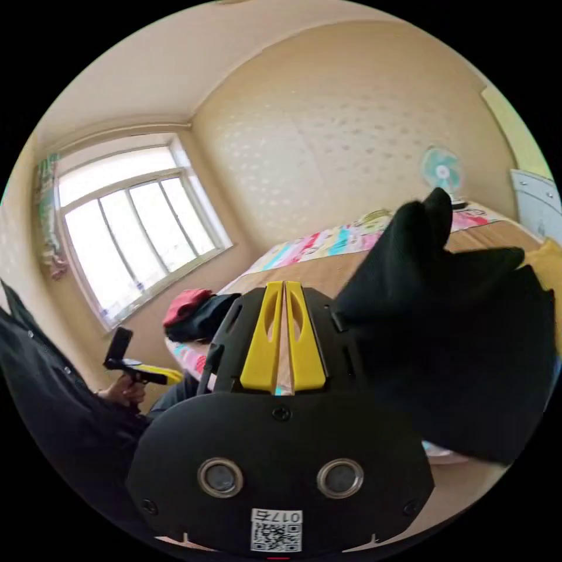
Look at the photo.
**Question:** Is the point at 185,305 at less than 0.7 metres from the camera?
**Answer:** No.

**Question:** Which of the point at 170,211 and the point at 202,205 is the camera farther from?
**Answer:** The point at 202,205.

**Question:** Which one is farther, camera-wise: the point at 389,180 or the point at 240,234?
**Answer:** The point at 240,234.

